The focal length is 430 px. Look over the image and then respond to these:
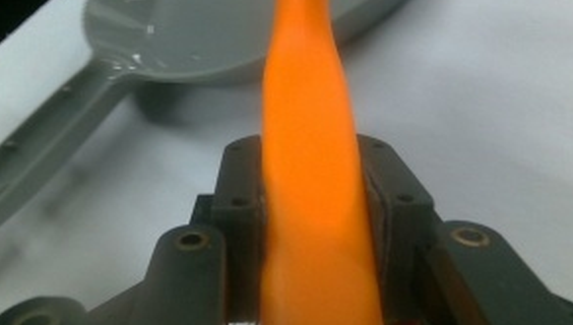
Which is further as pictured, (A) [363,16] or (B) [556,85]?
(A) [363,16]

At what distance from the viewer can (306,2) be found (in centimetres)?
8.9

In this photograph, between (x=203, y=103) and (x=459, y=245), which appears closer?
(x=459, y=245)

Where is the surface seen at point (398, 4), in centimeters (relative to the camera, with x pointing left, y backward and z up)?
(-5.0, -19.2, 7.1)

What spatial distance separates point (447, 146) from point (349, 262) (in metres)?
0.095

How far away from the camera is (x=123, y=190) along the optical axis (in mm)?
196

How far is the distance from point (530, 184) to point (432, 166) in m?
0.030

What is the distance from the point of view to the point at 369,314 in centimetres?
7.2

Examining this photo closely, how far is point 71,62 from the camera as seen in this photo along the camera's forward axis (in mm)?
266

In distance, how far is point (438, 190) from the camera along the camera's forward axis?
14.9 cm

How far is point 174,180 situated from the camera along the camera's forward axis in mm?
189

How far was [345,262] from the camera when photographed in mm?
75

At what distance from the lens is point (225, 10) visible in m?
0.233

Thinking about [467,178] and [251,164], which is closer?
[251,164]

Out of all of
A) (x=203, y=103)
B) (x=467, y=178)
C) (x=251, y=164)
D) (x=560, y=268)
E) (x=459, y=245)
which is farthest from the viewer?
(x=203, y=103)

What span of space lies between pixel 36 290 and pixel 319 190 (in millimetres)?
163

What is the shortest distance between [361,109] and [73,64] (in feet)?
0.634

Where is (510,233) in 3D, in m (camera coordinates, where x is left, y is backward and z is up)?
(-0.068, -0.135, -0.022)

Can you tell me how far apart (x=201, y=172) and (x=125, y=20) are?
4.08 inches

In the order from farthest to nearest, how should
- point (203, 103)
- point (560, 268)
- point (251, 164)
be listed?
1. point (203, 103)
2. point (560, 268)
3. point (251, 164)

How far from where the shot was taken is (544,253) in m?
0.129

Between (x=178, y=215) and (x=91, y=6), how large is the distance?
12.7 centimetres

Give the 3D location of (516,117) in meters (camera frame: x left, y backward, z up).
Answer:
(-0.080, -0.152, 0.016)
